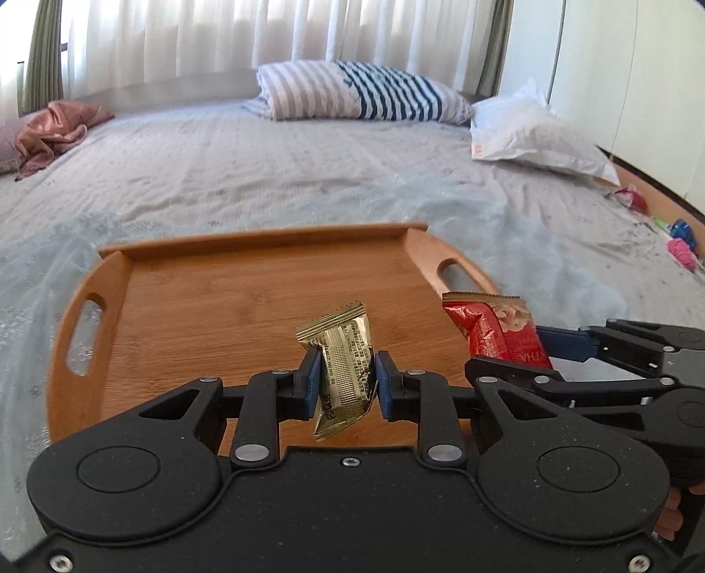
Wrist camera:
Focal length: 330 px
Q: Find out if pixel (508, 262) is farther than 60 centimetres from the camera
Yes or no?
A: no
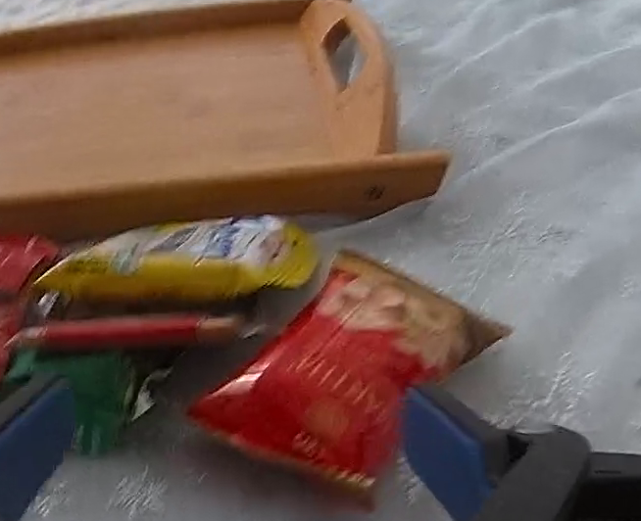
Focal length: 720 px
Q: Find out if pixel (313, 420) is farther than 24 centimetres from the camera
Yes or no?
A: no
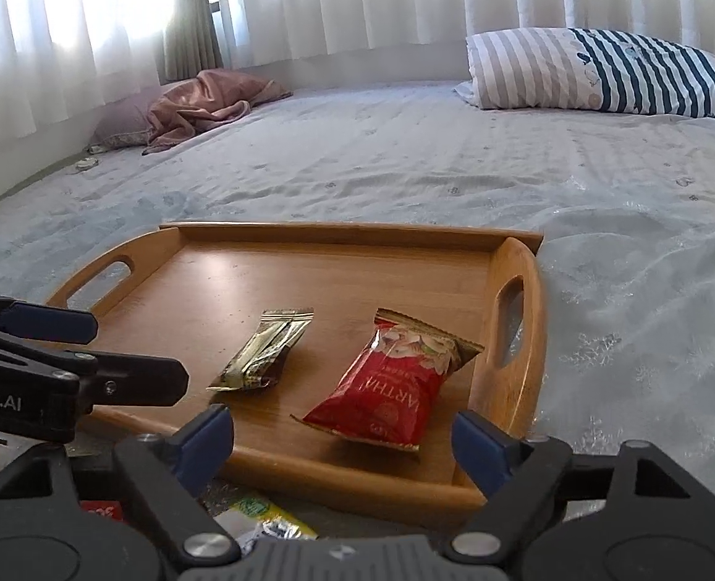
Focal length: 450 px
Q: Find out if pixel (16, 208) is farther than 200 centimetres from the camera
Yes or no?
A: no
